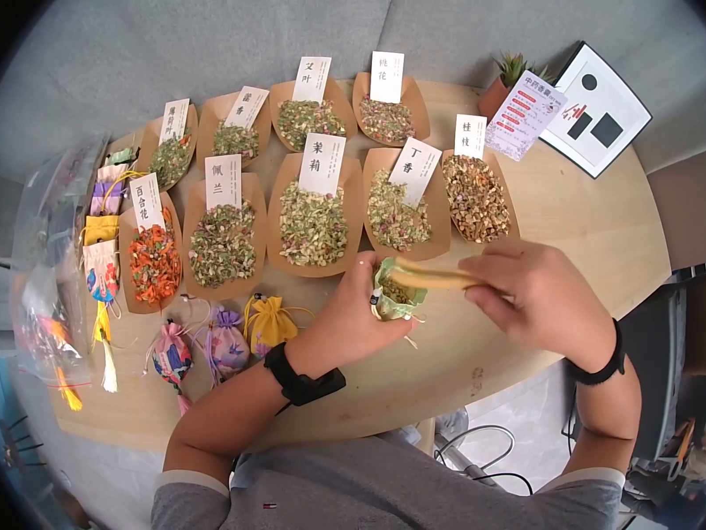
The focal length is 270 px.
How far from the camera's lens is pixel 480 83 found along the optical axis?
0.460 m

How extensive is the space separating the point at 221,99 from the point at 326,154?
0.239m

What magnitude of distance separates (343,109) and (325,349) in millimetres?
365

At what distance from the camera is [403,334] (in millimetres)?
282

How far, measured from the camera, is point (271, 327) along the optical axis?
0.312 meters

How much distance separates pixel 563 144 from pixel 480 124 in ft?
1.001

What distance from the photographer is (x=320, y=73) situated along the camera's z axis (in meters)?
0.381

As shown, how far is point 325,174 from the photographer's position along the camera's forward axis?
0.365m

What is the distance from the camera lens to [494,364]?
36.4cm

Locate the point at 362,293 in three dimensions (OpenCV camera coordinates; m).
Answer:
(0.009, 0.028, 0.272)

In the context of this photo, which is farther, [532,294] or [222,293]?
[222,293]

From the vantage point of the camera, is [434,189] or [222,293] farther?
[434,189]

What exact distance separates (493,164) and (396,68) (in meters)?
0.239

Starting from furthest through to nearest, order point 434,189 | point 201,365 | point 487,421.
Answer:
point 487,421, point 434,189, point 201,365

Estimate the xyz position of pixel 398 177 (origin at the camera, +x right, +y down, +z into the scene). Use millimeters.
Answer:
(66, -130, 383)

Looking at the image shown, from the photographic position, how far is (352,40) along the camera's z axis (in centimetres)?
32.7

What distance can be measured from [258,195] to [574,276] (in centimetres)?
36.6

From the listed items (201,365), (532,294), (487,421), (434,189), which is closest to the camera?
(532,294)

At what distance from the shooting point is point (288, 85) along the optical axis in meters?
0.387

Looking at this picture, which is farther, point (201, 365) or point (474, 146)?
point (474, 146)

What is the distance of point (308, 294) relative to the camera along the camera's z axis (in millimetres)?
354

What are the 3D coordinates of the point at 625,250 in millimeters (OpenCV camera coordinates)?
(741, -50, 453)

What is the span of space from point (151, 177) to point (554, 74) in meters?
0.721
